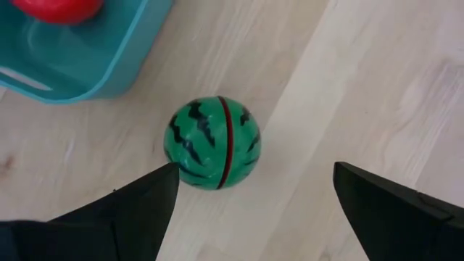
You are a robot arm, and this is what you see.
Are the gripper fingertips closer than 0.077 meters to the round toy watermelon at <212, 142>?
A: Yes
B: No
A
